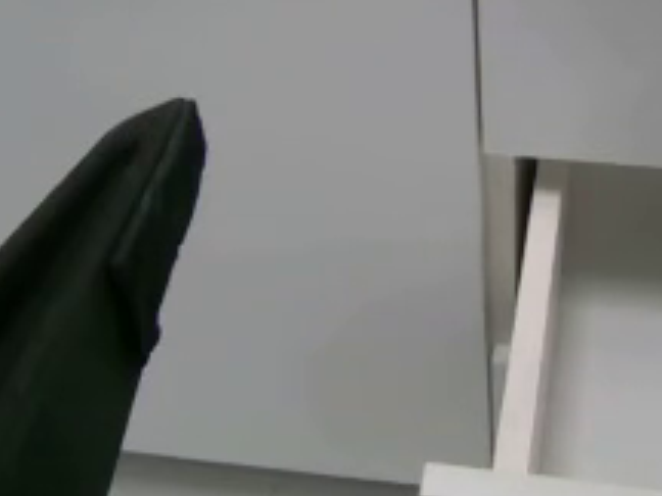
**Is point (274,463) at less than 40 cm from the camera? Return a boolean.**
false

